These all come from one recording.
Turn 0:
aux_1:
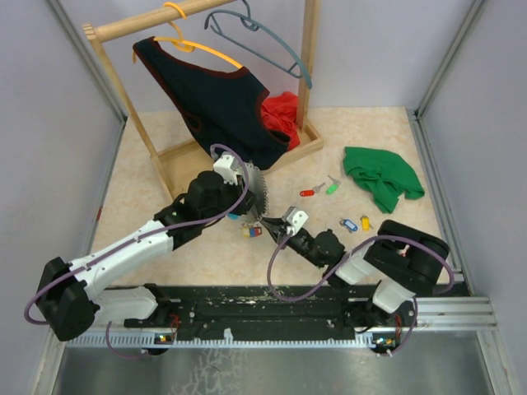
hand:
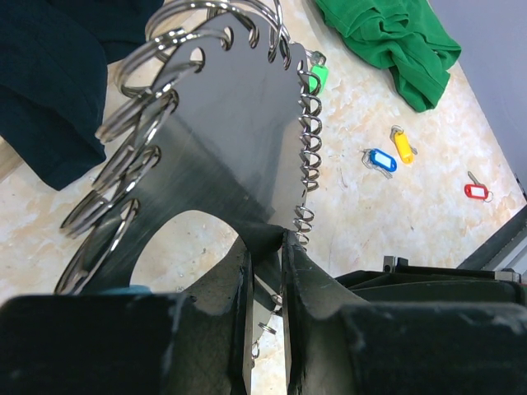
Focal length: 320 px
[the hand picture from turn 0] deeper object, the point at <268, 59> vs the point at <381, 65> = the point at <381, 65>
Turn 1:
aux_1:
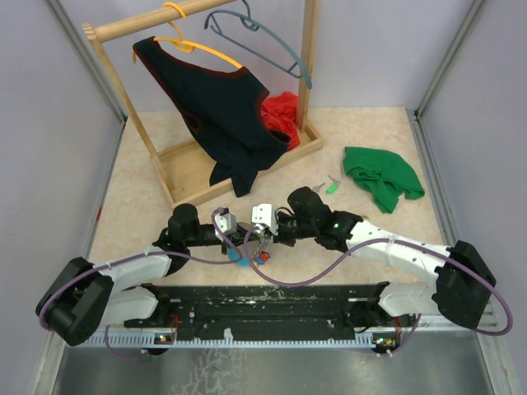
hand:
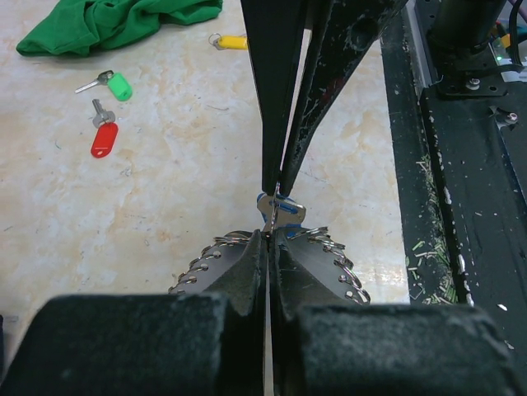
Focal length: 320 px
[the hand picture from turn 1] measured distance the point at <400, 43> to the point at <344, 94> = 5.8 inches
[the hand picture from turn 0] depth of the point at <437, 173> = 19.1 inches
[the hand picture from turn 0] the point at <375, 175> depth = 17.0 inches
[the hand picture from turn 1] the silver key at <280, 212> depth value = 6.1 inches
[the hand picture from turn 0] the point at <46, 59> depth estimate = 8.2 inches
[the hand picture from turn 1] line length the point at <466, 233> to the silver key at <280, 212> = 7.7 inches
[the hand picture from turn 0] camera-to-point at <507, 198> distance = 21.6 inches
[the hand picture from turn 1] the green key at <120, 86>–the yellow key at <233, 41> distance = 6.2 inches
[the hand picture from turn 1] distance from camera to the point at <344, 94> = 14.4 inches
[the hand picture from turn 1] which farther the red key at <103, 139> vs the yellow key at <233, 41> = the yellow key
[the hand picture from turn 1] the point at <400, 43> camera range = 17.0 inches
